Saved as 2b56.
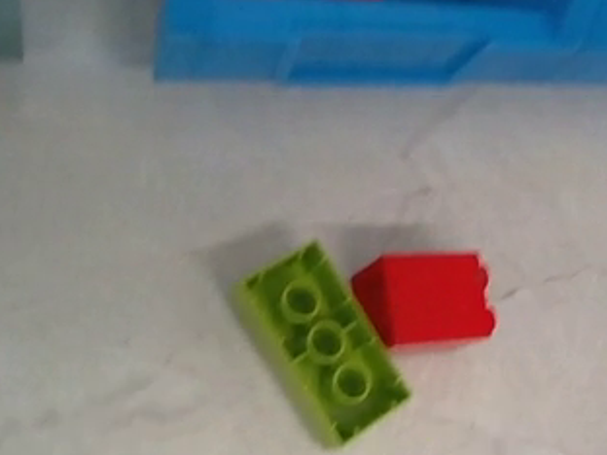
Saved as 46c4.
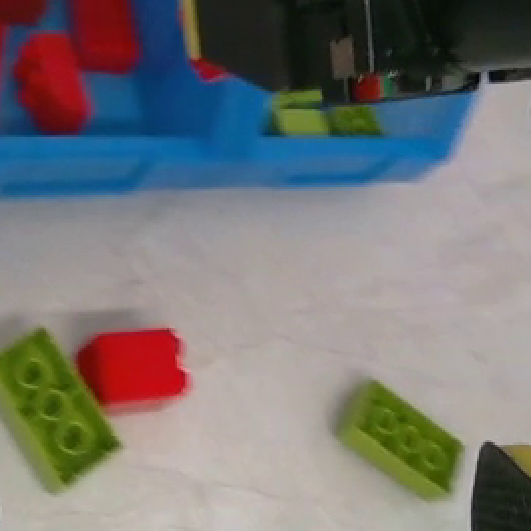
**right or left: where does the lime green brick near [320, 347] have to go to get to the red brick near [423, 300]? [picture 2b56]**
right

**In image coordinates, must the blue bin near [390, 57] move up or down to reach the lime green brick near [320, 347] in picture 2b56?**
down

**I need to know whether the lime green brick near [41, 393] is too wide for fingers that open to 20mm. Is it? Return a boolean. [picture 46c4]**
True

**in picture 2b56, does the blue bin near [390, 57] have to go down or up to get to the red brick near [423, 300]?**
down

